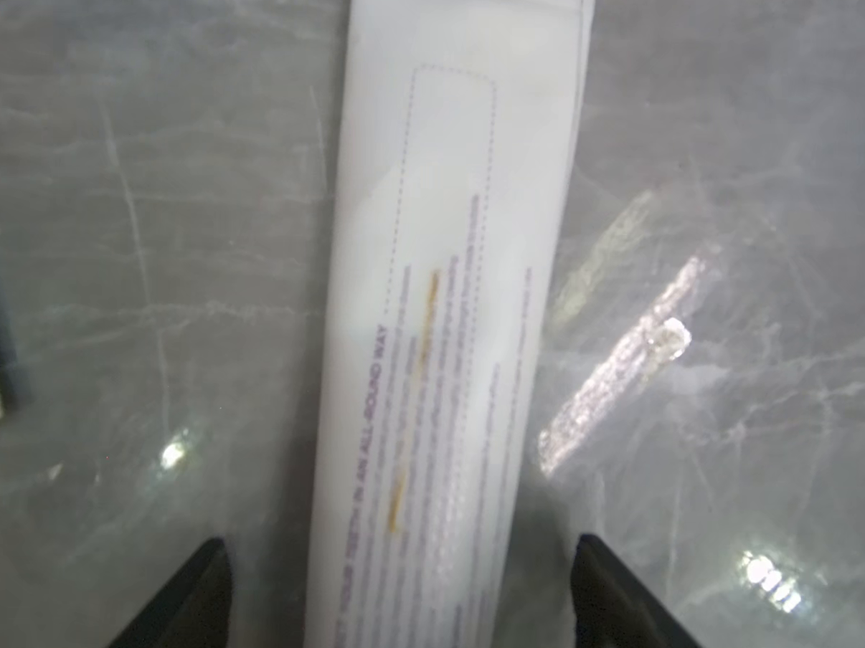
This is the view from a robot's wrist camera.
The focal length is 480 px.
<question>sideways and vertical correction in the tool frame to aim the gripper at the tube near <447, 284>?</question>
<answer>right 8 mm; up 48 mm</answer>
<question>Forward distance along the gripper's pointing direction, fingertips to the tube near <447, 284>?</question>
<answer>18 mm</answer>
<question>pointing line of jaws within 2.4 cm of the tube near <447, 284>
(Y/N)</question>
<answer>N</answer>
